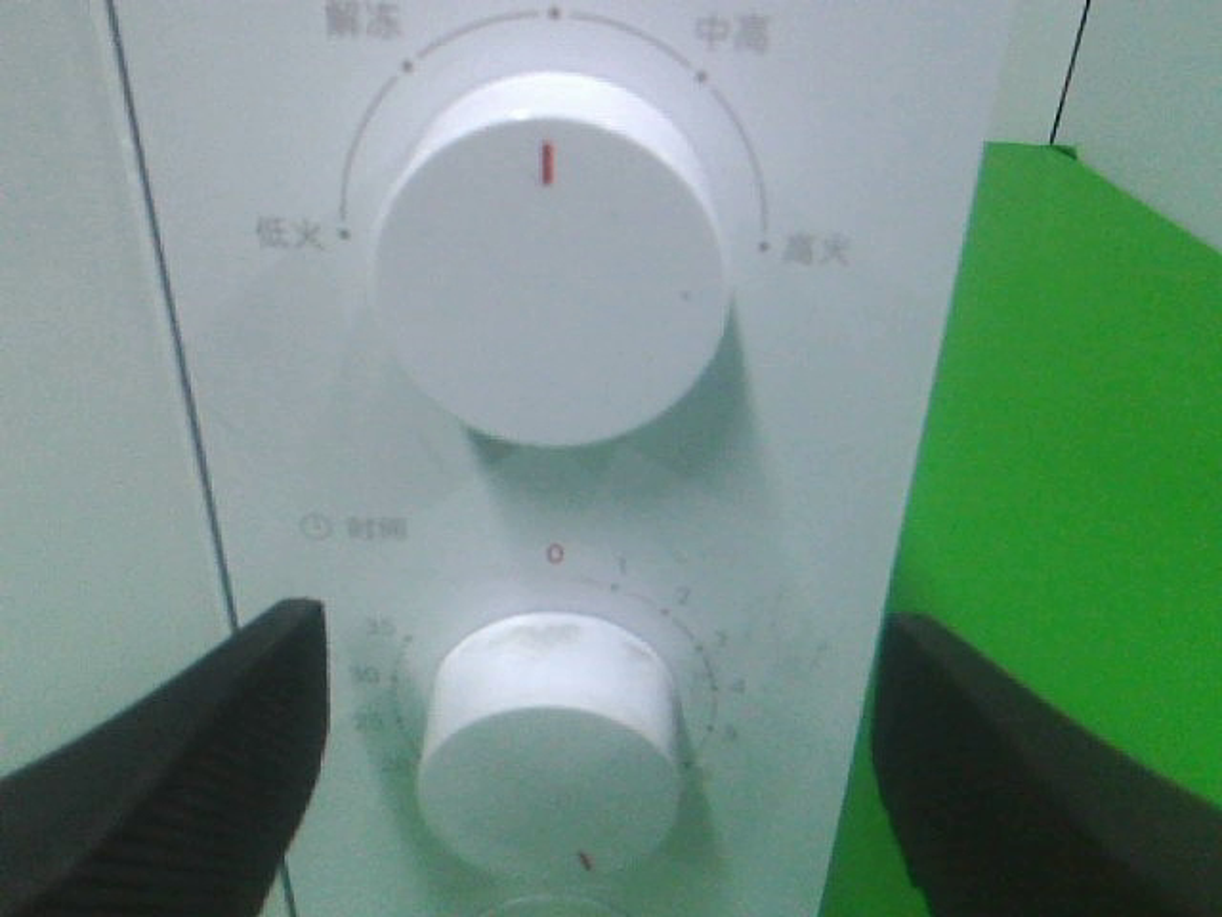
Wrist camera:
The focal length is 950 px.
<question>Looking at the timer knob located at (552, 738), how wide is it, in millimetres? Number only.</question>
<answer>33</answer>
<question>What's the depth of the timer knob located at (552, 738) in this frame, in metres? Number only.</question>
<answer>0.124</answer>
